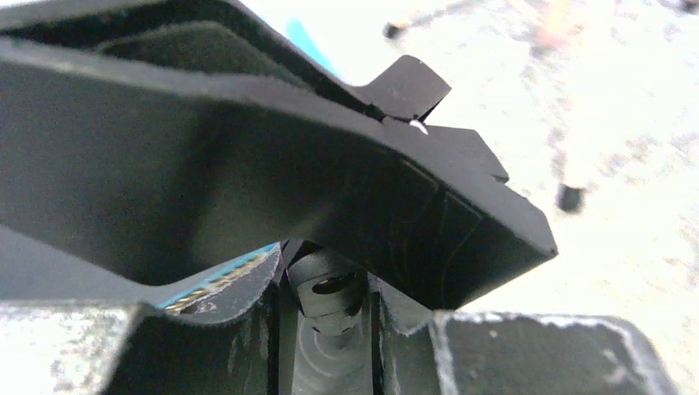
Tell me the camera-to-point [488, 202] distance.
7.1 cm
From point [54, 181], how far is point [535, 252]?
8.4 cm
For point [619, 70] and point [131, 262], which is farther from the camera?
point [619, 70]
